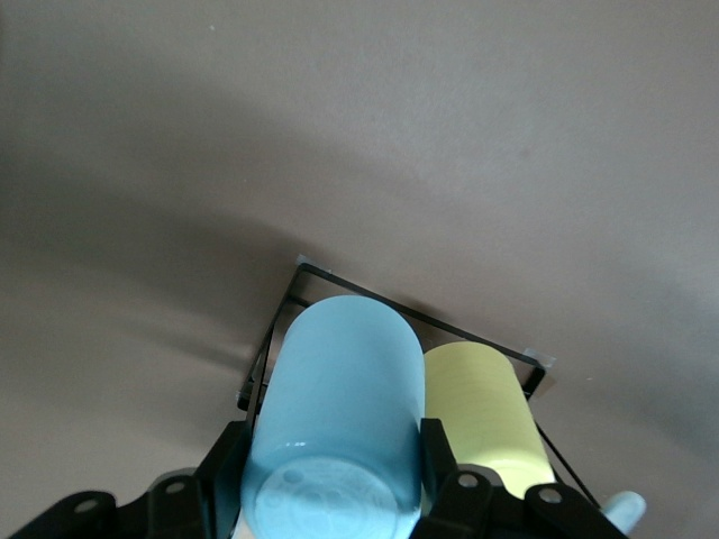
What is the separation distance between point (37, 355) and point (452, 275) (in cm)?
32.3

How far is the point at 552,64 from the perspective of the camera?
29.7 cm

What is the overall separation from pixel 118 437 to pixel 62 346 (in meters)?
0.09

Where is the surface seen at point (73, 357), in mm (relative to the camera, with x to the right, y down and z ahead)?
(-222, 64, 330)

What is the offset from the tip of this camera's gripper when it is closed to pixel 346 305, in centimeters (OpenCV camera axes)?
(0.3, -4.9, 2.5)

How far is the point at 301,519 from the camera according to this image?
0.414 feet

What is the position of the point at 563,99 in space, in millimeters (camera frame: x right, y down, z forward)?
(142, -124, 306)

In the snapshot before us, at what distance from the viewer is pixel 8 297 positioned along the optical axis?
0.31 m

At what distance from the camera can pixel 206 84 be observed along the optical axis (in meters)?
0.28

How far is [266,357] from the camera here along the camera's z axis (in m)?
0.34

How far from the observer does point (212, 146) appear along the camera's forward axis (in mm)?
290

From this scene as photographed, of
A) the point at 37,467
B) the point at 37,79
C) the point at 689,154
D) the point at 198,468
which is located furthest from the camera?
the point at 37,467

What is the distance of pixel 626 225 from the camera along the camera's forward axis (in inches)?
13.61

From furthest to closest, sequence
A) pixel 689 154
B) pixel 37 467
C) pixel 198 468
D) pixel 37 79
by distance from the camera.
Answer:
pixel 37 467 > pixel 689 154 > pixel 37 79 > pixel 198 468

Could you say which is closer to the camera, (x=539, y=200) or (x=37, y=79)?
(x=37, y=79)

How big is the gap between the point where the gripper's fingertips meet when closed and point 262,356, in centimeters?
19.2

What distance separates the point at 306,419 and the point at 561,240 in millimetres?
286

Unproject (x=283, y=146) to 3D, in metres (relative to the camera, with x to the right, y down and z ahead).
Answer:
(-0.054, -0.087, 0.296)

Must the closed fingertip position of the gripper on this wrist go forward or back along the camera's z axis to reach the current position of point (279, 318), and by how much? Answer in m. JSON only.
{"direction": "forward", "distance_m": 0.172}

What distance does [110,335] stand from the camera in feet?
1.07

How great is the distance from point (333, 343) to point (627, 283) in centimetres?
31.0

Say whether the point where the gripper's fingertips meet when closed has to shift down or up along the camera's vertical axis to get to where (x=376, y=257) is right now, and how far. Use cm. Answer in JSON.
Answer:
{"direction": "up", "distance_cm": 7.5}

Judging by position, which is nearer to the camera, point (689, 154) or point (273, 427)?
point (273, 427)

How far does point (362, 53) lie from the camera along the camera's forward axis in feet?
0.92

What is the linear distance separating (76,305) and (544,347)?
14.76 inches

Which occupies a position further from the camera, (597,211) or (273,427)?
(597,211)

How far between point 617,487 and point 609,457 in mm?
46
